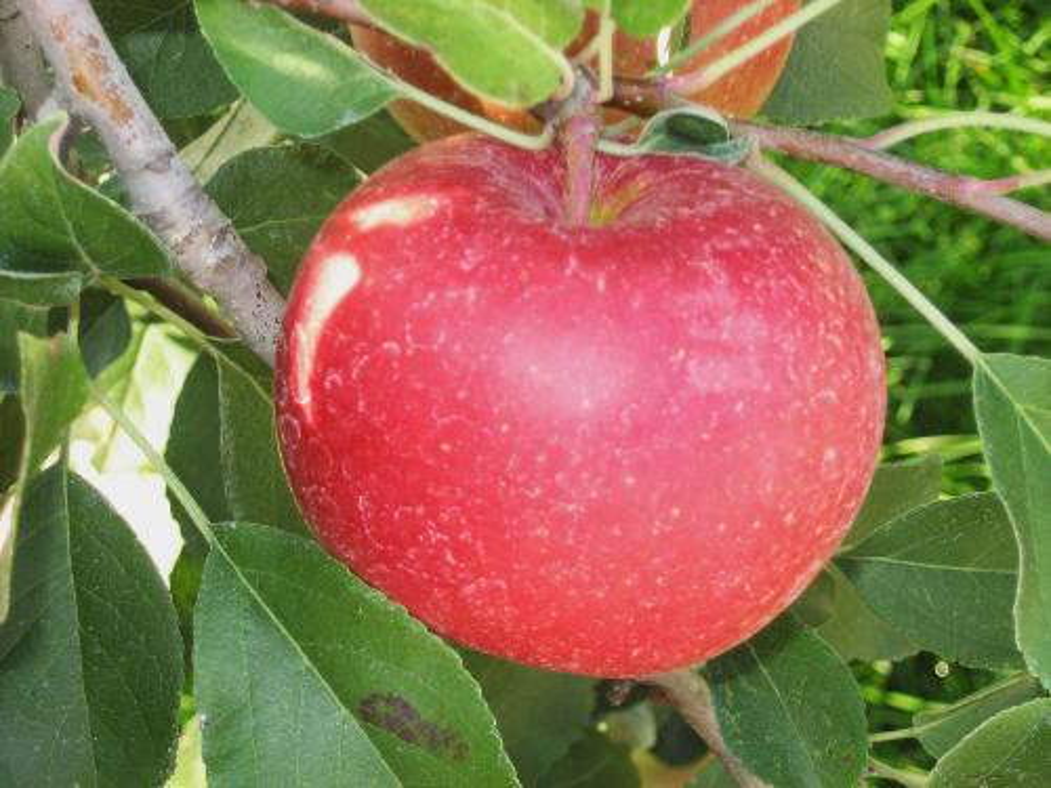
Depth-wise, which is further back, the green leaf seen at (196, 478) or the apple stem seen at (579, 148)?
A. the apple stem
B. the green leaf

B

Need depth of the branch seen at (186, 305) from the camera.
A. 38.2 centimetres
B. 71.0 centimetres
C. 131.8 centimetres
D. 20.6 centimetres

A

